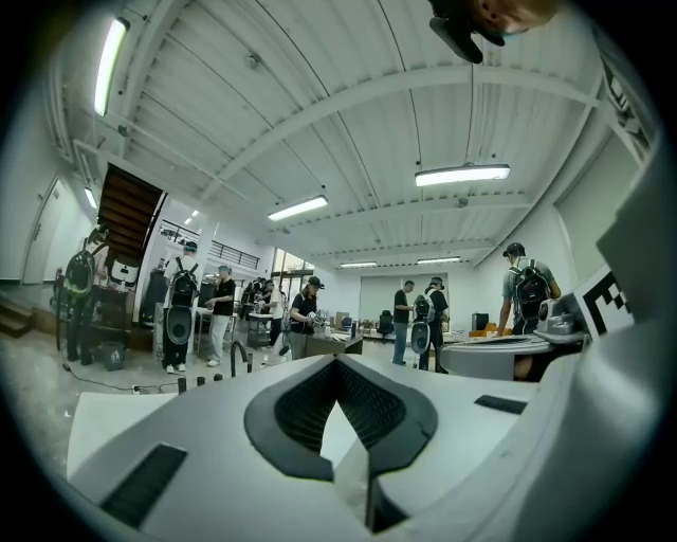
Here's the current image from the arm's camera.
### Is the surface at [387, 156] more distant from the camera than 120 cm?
Yes.

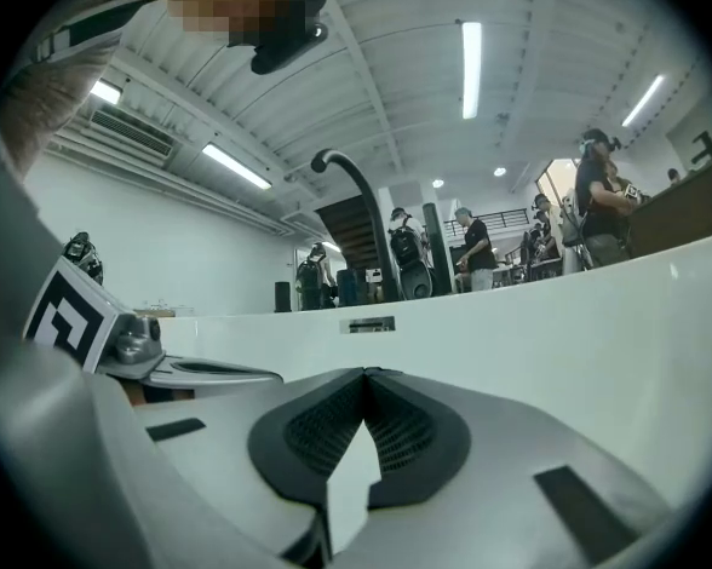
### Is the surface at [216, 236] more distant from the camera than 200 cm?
Yes.

